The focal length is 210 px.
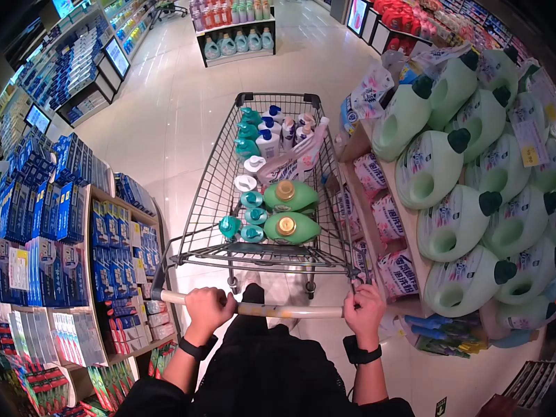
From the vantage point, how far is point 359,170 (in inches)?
40.29

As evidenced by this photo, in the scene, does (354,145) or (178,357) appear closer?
(178,357)

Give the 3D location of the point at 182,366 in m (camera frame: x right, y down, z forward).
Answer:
(-0.189, 0.309, 0.302)

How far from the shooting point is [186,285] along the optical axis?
134.7cm

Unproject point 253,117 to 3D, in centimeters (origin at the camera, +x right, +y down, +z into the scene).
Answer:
(-10.6, -39.6, 86.7)

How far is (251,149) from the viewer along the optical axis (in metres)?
0.86

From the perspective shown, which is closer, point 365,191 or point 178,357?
point 178,357

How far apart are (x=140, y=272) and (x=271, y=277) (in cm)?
83.0

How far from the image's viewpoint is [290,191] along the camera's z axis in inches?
27.02

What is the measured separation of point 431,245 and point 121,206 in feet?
4.66

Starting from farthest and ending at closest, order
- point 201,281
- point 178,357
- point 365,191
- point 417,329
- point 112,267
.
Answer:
point 201,281, point 365,191, point 112,267, point 417,329, point 178,357

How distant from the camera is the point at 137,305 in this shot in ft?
2.84

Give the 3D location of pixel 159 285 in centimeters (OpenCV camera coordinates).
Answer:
(-28.7, 18.2, 43.3)

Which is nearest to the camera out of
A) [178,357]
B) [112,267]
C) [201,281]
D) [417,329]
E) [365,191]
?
[178,357]

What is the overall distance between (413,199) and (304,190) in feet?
1.25

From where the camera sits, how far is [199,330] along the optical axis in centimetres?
34.8

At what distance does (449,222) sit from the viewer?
45.7 cm

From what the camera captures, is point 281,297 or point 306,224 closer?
point 306,224

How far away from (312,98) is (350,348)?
91.2 cm

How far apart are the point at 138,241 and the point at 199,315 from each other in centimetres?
94.8

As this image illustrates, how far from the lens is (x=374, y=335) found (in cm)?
35.3

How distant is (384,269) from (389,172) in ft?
1.44

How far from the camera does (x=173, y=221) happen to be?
4.928ft
